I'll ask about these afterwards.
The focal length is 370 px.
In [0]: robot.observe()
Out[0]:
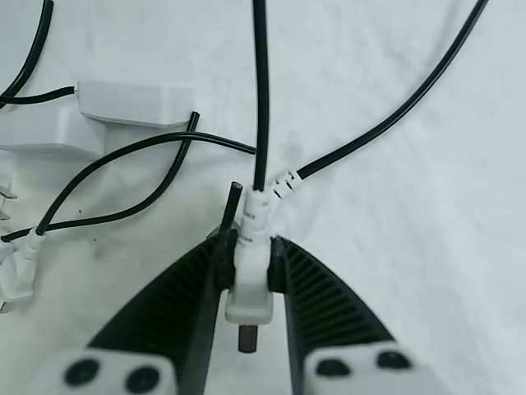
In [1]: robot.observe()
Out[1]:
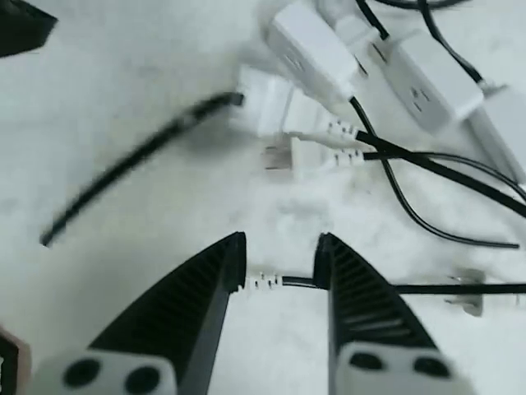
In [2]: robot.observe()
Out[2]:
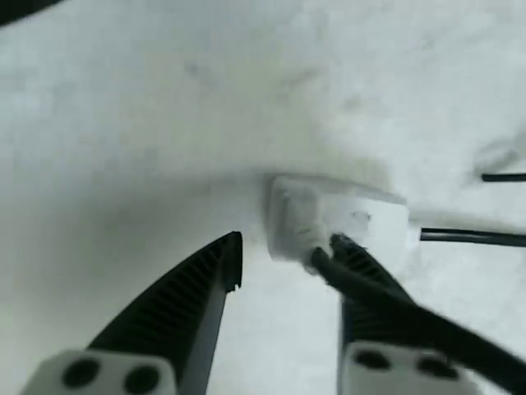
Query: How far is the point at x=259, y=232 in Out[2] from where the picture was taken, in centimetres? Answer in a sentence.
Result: Judging by eye, the point at x=259, y=232 in Out[2] is 15.1 centimeters from the camera.
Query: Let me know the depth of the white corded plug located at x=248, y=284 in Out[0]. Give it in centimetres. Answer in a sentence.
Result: Along the camera's viewing axis, the white corded plug located at x=248, y=284 in Out[0] is 12.9 centimeters out.
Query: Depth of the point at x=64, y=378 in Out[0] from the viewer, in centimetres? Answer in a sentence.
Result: Looking through the camera, the point at x=64, y=378 in Out[0] is about 7.0 centimeters away.
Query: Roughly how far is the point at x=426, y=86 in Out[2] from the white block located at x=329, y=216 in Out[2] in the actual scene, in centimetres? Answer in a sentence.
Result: The distance from the point at x=426, y=86 in Out[2] to the white block located at x=329, y=216 in Out[2] is 6.5 centimeters.
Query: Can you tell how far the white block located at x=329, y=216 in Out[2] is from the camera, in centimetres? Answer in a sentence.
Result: The white block located at x=329, y=216 in Out[2] sits 13.4 centimeters from the camera.
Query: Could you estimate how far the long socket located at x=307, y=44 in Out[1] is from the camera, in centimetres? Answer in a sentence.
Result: Seen from the camera, the long socket located at x=307, y=44 in Out[1] lies at a depth of 20.2 centimeters.
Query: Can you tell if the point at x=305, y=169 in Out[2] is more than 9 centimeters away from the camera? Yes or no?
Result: yes
